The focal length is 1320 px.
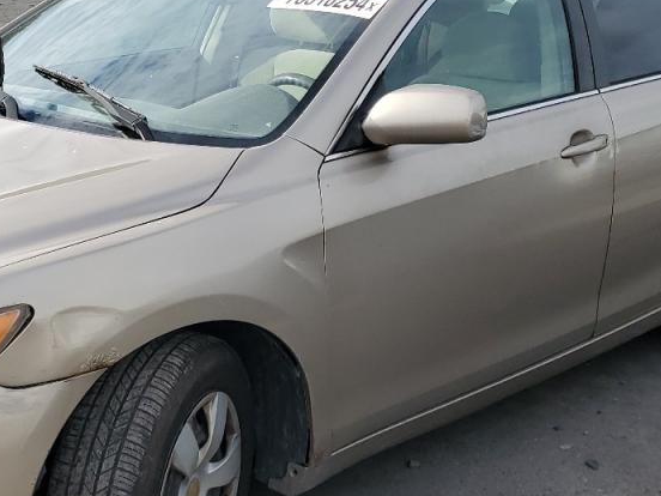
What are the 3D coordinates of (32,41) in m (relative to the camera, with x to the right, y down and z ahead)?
(-0.98, -0.69, 4.31)

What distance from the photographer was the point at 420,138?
11.4 feet

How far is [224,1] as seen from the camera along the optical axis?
4.07m

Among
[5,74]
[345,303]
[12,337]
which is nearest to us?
[12,337]

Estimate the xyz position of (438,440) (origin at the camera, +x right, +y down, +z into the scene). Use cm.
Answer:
(36, 65, 452)

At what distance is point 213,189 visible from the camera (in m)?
3.24

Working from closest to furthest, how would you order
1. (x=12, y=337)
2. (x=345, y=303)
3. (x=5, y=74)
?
(x=12, y=337) → (x=345, y=303) → (x=5, y=74)

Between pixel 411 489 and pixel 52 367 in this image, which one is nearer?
pixel 52 367

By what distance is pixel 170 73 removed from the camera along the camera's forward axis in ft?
12.6

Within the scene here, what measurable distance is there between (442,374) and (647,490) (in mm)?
828

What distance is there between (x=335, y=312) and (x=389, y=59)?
758mm

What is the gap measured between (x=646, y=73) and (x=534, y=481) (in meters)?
1.48

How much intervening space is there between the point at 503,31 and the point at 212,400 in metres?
1.67

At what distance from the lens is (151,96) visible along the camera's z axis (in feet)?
12.3

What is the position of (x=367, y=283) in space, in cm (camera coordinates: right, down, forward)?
(9, 9, 355)

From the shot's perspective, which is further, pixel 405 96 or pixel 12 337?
pixel 405 96

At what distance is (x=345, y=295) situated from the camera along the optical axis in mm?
3486

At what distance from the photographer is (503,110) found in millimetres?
4093

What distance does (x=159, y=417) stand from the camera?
2968 mm

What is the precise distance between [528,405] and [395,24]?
169cm

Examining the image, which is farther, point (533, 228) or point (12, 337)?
point (533, 228)

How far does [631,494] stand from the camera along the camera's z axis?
4.20m

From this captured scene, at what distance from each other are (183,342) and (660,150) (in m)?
2.18
